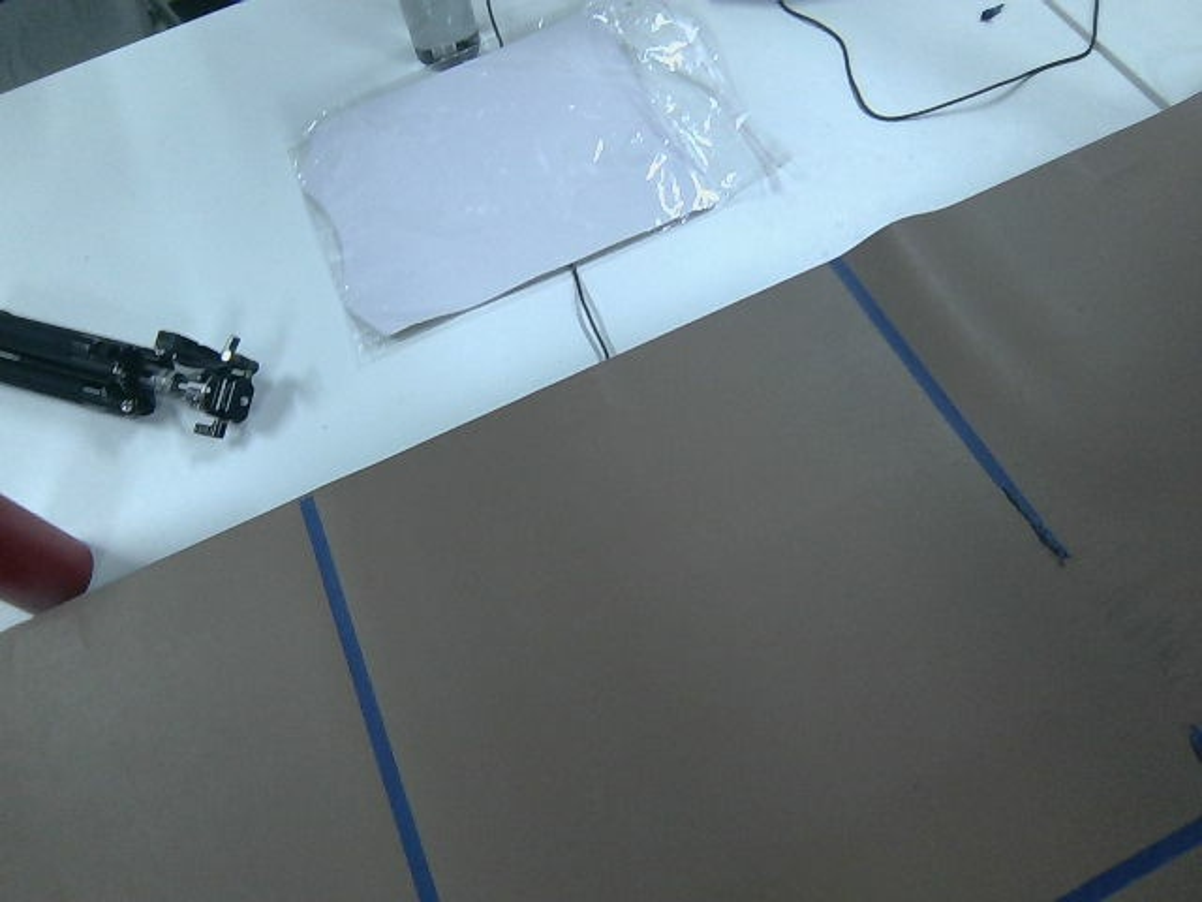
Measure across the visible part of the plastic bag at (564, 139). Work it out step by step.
Physical size ≈ 42.0 cm
Opposite edges: (327, 238), (724, 73)
Apparent size = sqrt((724 - 327)^2 + (238 - 73)^2) = 430 px
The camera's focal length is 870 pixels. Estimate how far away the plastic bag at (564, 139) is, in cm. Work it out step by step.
Distance from the camera = focal length * physical size / apparent size = 870 * 42.0 / 430 = 85.0 cm
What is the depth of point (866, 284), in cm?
61.2
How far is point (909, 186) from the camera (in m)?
0.780
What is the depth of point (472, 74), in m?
0.891
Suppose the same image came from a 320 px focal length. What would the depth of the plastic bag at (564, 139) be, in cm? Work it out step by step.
Distance from the camera = focal length * physical size / apparent size = 320 * 42.0 / 430 = 31.3 cm
